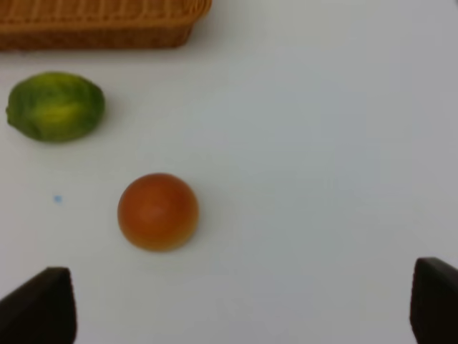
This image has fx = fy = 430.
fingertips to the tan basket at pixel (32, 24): 0.187 m left, 0.048 m up, 0.332 m forward.
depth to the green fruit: 0.372 m.
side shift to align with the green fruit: 0.152 m left.
